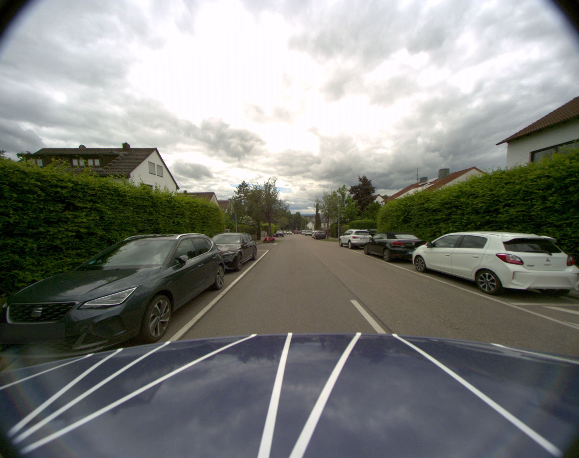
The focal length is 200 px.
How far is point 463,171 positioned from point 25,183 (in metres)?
37.2

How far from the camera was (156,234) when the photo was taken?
8051 mm

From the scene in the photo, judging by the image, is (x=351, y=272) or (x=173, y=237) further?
(x=173, y=237)

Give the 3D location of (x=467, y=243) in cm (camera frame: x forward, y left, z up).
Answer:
(537, -467, -32)

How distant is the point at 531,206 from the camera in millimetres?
7098

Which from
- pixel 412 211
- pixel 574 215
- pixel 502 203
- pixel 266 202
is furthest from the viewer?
pixel 266 202

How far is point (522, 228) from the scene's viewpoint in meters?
7.18

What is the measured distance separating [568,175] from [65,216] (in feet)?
45.6

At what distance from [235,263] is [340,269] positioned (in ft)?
14.2

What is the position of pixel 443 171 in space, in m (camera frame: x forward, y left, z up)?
(29.37, -22.03, 8.61)

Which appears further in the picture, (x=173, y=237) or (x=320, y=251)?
(x=320, y=251)

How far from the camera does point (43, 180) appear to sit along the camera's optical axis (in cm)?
440

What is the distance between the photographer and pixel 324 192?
3070cm

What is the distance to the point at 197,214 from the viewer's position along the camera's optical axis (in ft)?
36.7

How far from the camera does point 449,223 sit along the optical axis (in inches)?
424

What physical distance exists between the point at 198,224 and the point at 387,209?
1556 cm

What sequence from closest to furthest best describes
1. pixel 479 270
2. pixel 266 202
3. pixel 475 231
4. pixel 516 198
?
pixel 479 270 < pixel 516 198 < pixel 475 231 < pixel 266 202

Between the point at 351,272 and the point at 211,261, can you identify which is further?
the point at 351,272

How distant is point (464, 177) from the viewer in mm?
25752

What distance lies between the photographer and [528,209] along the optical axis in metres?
7.03

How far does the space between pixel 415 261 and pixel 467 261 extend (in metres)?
2.23

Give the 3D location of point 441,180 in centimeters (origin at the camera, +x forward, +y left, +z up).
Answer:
(2942, -2187, 735)

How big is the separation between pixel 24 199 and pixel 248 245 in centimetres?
693
